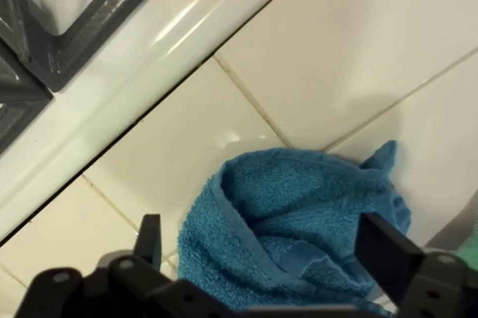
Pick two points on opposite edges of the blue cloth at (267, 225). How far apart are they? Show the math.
Real size ≈ 12.3 cm
Endpoints: (183, 224), (408, 227)
Apparent size = sqrt((408 - 183)^2 + (227 - 224)^2) = 225 px
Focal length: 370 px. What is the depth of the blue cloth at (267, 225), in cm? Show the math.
Distance = focal length * real size / apparent size = 370 * 12.3 / 225 = 20.2 cm
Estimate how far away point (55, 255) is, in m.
0.271
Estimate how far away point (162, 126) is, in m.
0.215
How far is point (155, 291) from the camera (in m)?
0.094
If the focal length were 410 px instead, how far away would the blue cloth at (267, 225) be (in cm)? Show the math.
Distance = focal length * real size / apparent size = 410 * 12.3 / 225 = 22.4 cm
